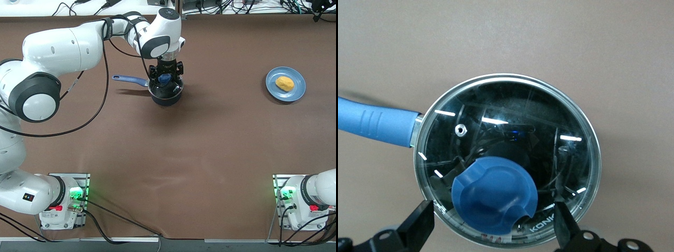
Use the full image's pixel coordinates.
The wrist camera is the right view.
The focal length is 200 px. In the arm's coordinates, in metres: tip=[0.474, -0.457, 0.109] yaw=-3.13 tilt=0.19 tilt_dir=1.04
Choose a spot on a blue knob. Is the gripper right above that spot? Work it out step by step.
Blue knob: at (495, 193)
Where the gripper would land: (494, 205)
Error right in the image ≈ 0.004 m
Error up in the image ≈ 0.020 m
Image right, in the arm's axes = (cos(yaw), sin(yaw)) = (cos(-3.13), sin(-3.13)) = (-1.000, -0.012)
Image up, in the arm's axes = (-sin(yaw), cos(yaw)) = (0.012, -1.000)
Move = error right × image right + error up × image up = 0.004 × (-1.000, -0.012) + 0.020 × (0.012, -1.000) = (-0.004, -0.020) m
Goal = tip + move = (0.474, -0.457) + (-0.004, -0.020) = (0.470, -0.477) m
Distance to move = √((-0.004)² + (-0.020)²) = 0.02040 m
Lined up (within 0.02 m)? 0.02040 ≥ 0.02, so no
